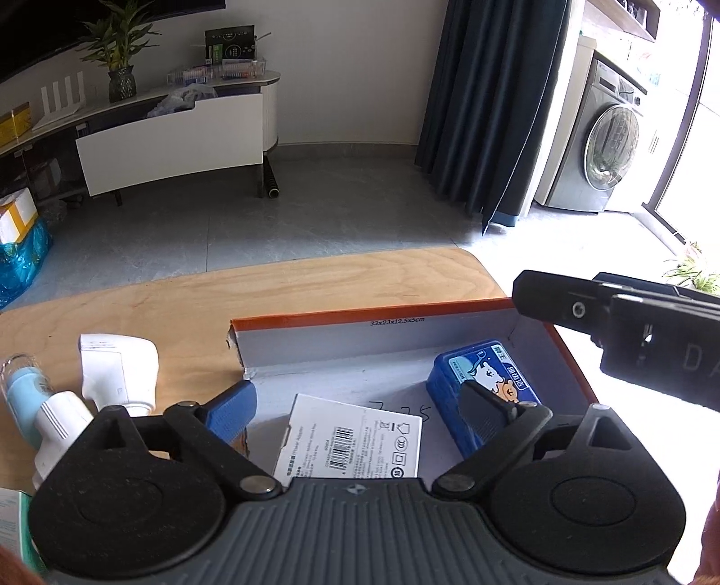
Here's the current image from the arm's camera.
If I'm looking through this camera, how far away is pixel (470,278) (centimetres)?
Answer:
32.5
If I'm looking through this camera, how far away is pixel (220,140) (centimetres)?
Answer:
82.1
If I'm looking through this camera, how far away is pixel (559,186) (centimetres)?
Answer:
127.1
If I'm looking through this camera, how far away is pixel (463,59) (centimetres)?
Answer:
91.9
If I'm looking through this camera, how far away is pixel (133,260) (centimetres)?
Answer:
84.0
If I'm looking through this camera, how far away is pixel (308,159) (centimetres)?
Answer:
138.2
